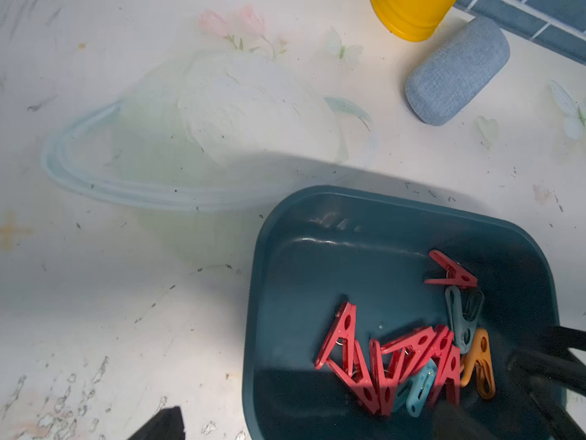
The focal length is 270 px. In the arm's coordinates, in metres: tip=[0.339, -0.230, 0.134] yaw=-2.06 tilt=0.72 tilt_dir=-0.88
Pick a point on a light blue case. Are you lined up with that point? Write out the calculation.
Light blue case: pixel (459, 69)
Spot straight below the gripper: (258, 357)
Offset right in the image ≈ 0.189 m
Offset up in the image ≈ 0.258 m
Image right, in the arm's axes = (cos(yaw), sin(yaw)) = (cos(-2.06), sin(-2.06)) = (-0.470, -0.883)
Image up, in the arm's axes = (-sin(yaw), cos(yaw)) = (0.883, -0.470)
Move = offset right × image right + offset up × image up = 0.189 × (-0.470, -0.883) + 0.258 × (0.883, -0.470) = (0.139, -0.288) m
Goal = tip + move = (0.339, -0.230) + (0.139, -0.288) = (0.478, -0.518) m
Distance to move = √(0.139² + (-0.288)²) = 0.320 m
Lined up (within 0.02 m)? 0.320 ≥ 0.02, so no
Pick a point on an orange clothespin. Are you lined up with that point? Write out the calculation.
Orange clothespin: pixel (477, 359)
Spot straight below the gripper: (258, 357)
Offset right in the image ≈ 0.202 m
Offset up in the image ≈ -0.011 m
Image right, in the arm's axes = (cos(yaw), sin(yaw)) = (cos(-2.06), sin(-2.06)) = (-0.470, -0.883)
Image up, in the arm's axes = (-sin(yaw), cos(yaw)) = (0.883, -0.470)
Move = offset right × image right + offset up × image up = 0.202 × (-0.470, -0.883) + (-0.011) × (0.883, -0.470) = (-0.105, -0.173) m
Goal = tip + move = (0.339, -0.230) + (-0.105, -0.173) = (0.234, -0.403) m
Distance to move = √((-0.105)² + (-0.173)²) = 0.202 m
Lined up (within 0.02 m)? 0.202 ≥ 0.02, so no
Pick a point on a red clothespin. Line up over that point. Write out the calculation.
Red clothespin: pixel (459, 278)
Spot straight below the gripper: (258, 357)
Offset right in the image ≈ 0.186 m
Offset up in the image ≈ 0.061 m
Image right, in the arm's axes = (cos(yaw), sin(yaw)) = (cos(-2.06), sin(-2.06)) = (-0.470, -0.883)
Image up, in the arm's axes = (-sin(yaw), cos(yaw)) = (0.883, -0.470)
Move = offset right × image right + offset up × image up = 0.186 × (-0.470, -0.883) + 0.061 × (0.883, -0.470) = (-0.034, -0.193) m
Goal = tip + move = (0.339, -0.230) + (-0.034, -0.193) = (0.305, -0.423) m
Distance to move = √((-0.034)² + (-0.193)²) = 0.196 m
Lined up to begin with (within 0.02 m)? 0.196 ≥ 0.02, so no
